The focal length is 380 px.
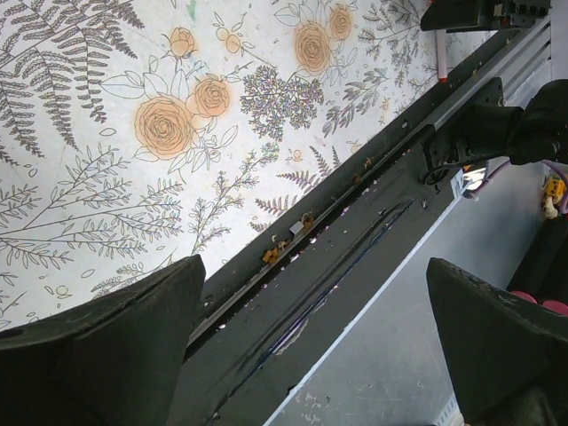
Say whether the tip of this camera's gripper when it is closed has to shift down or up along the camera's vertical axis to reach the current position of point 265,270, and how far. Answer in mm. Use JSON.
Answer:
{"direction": "down", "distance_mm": 33}

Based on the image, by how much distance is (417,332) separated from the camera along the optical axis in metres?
0.518

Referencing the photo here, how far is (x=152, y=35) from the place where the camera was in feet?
0.819

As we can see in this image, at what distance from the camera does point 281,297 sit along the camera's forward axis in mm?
355

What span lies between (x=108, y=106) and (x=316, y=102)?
17.0 centimetres

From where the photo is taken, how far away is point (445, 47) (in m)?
0.446

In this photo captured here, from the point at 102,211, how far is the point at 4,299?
0.229ft

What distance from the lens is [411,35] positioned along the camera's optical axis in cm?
40.2

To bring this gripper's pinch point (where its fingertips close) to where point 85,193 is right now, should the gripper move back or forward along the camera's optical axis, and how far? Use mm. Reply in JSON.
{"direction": "forward", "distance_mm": 95}

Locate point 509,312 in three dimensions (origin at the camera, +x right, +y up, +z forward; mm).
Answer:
(53, -23, 84)

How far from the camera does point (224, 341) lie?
1.066 feet

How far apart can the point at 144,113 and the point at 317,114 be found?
151 millimetres

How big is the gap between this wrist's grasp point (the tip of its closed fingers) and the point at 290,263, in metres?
0.207

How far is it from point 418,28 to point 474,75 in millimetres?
145

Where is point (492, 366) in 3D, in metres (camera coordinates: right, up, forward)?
(0.051, -0.038, 0.088)

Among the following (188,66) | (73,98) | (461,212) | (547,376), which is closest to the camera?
(547,376)

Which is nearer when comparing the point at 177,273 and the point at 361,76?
the point at 177,273

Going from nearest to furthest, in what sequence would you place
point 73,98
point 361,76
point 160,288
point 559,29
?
point 160,288 → point 73,98 → point 361,76 → point 559,29

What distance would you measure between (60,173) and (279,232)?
18.5cm

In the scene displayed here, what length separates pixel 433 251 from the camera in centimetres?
50.5

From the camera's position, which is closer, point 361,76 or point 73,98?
point 73,98

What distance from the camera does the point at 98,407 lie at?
0.082 metres

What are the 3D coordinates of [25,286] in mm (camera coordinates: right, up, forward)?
(-149, -43, 234)

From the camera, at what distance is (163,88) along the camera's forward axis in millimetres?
260

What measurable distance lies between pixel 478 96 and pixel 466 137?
69 mm

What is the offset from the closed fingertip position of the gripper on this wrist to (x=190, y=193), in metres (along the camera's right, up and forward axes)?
(-0.079, 0.034, 0.135)

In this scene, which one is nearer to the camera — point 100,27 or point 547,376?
point 547,376
